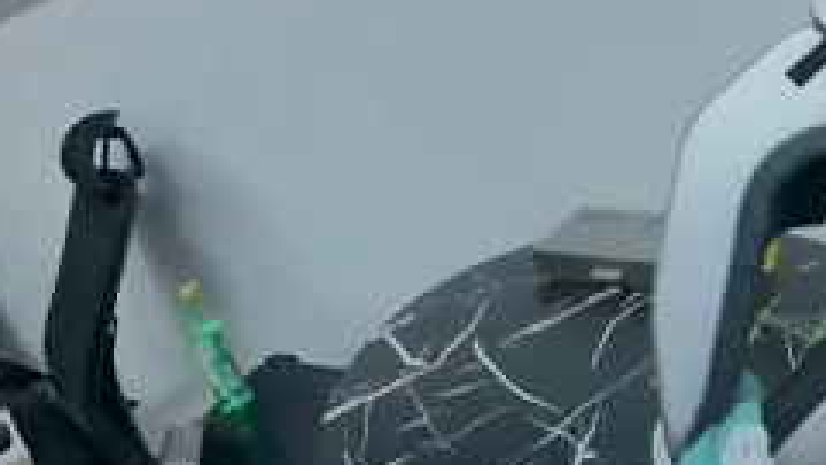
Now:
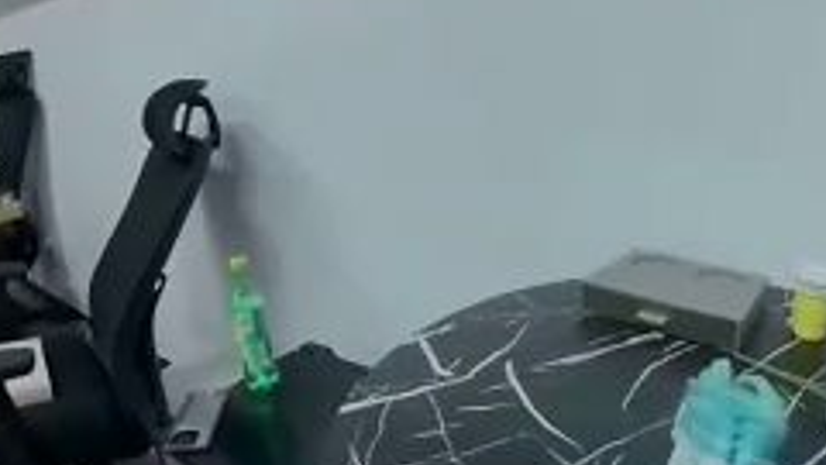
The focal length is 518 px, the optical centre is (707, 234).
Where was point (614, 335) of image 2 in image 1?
[573, 297]
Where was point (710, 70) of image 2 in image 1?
[631, 22]
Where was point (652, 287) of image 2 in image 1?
[601, 244]
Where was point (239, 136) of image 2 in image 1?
[162, 158]
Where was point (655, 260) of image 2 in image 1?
[602, 215]
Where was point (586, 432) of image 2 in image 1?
[563, 395]
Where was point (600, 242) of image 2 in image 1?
[552, 206]
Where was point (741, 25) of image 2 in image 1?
out of view
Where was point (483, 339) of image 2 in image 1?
[446, 322]
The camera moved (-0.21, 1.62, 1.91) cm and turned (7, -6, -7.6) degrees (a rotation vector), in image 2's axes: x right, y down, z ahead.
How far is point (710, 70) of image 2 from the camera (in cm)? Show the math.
Match in image 1: (631, 22)
Lens distortion: too large to triangulate
Estimated depth ≈ 83.0 cm
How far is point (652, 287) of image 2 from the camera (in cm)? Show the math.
Match in image 1: (601, 244)
Lens distortion: small
Corrected for the turn = (601, 244) rotated by (-7, 6, 7.6) degrees = (651, 296)
Shift in y = 296 - 287 = 9 px, too small to triangulate
Estimated depth ≈ 73.5 cm
